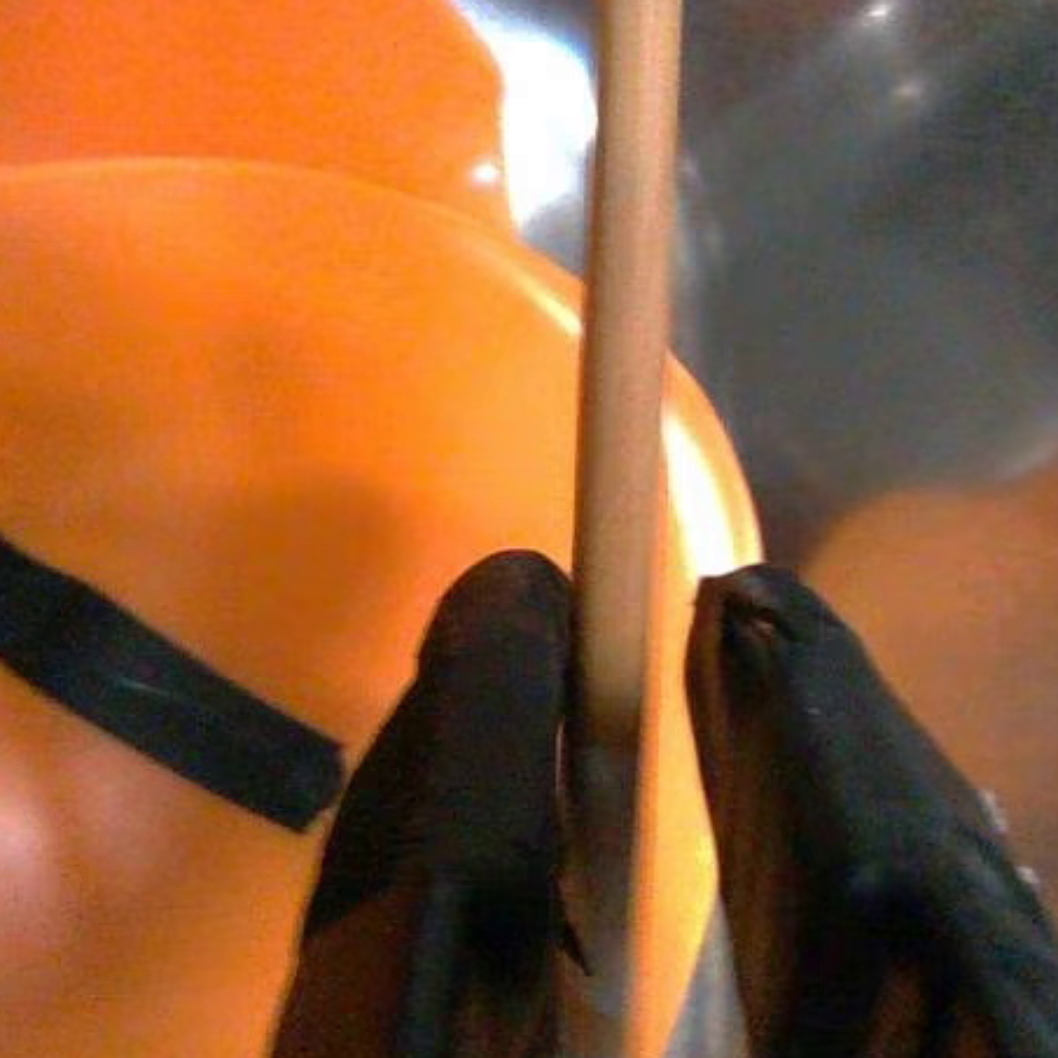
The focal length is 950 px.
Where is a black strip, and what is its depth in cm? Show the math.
Position in the image: (80, 669)
Edges: (52, 698), (115, 603)
Size in pixels = sqrt((115 - 52)^2 + (698 - 603)^2) = 114 px
Real size: about 1.7 cm
Depth = focal length * real size / size in pixels = 950 * 1.7 / 114 = 14.2 cm
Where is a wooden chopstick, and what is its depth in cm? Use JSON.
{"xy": [631, 316], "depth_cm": 8.5}
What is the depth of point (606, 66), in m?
0.08
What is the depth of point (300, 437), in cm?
17.5
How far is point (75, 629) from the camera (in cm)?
15.2
